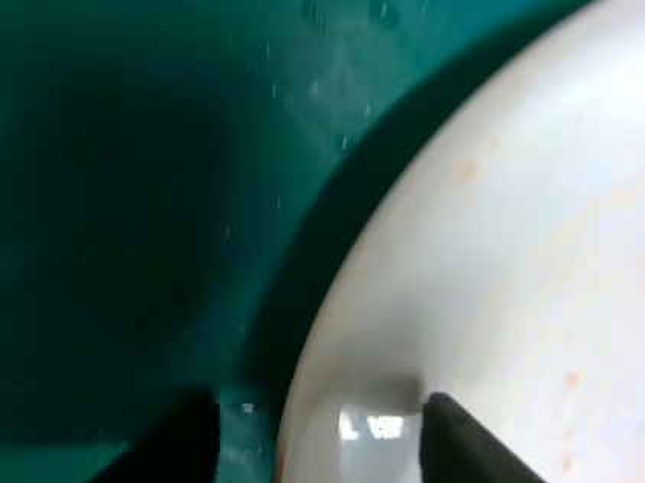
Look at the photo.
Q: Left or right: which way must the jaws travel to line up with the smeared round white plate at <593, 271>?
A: right
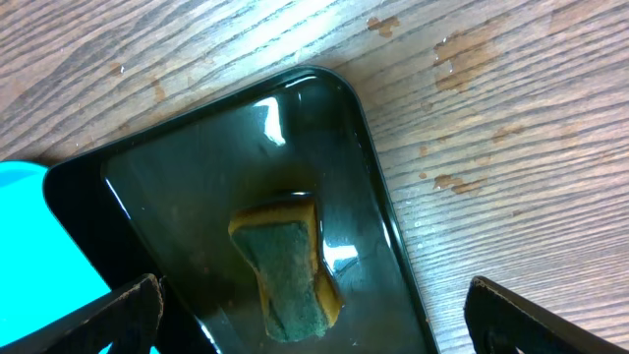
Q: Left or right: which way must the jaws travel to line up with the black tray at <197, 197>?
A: left
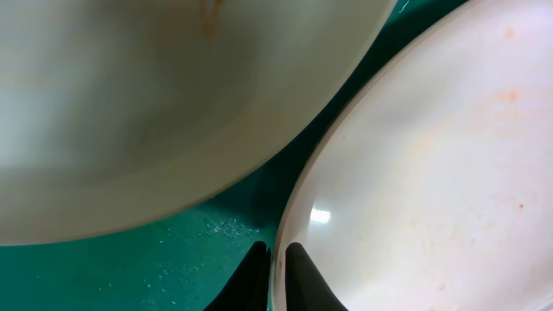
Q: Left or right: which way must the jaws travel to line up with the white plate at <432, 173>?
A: right
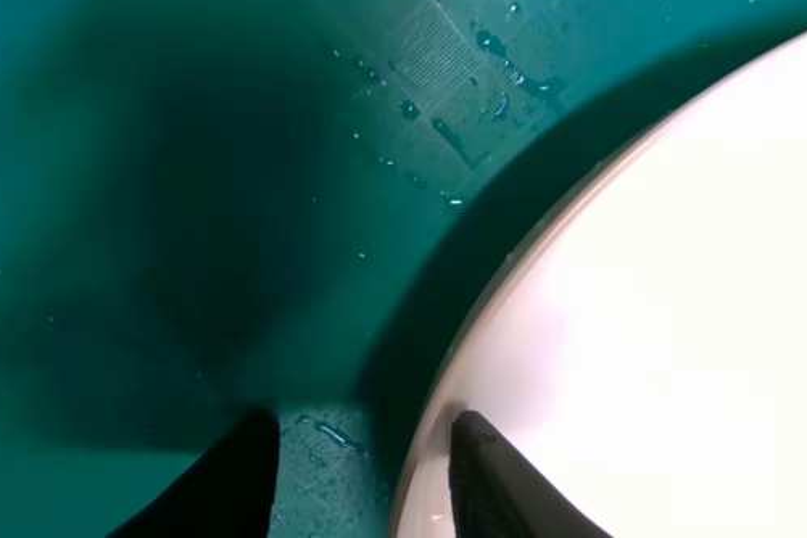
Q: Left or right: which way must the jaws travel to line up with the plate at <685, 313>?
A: right
